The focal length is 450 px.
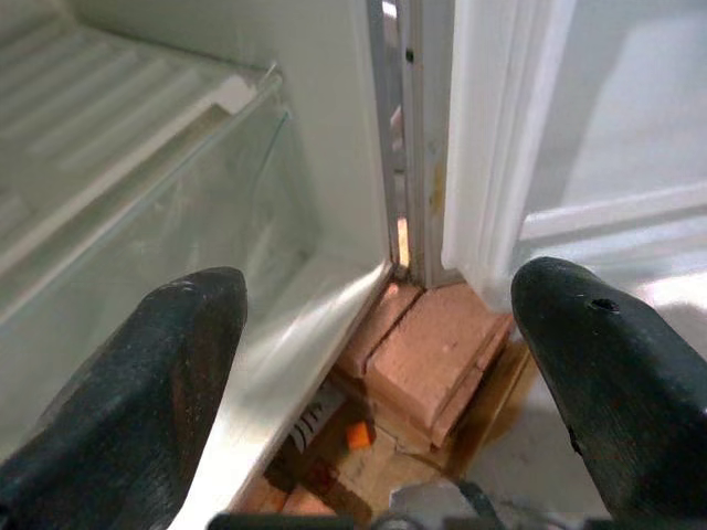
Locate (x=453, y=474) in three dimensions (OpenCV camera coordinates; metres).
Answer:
(0.128, 0.275, 0.588)

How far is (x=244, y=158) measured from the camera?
381 millimetres

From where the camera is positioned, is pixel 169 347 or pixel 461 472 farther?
pixel 461 472

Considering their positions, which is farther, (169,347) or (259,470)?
(259,470)

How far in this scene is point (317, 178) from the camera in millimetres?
468

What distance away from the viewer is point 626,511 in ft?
0.231

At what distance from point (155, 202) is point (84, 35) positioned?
0.202 meters

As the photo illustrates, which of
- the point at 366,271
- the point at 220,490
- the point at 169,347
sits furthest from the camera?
the point at 366,271

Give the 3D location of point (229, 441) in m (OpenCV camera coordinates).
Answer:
(-0.123, 0.172, 0.437)

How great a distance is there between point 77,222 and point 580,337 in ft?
0.973

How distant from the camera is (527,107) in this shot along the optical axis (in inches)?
9.80

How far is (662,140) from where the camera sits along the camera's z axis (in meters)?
0.370

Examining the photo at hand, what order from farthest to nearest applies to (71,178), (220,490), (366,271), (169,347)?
(366,271) → (220,490) → (71,178) → (169,347)

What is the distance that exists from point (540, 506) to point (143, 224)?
602mm

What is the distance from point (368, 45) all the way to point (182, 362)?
31.1 centimetres

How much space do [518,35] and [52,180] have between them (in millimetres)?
290

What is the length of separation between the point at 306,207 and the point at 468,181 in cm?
20.8

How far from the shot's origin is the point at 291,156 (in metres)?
0.437

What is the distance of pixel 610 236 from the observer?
0.414 m

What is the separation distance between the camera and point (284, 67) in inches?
14.59

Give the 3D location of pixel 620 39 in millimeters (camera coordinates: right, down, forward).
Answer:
(180, -153, 304)

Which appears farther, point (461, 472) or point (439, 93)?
point (461, 472)

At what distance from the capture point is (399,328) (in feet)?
1.809
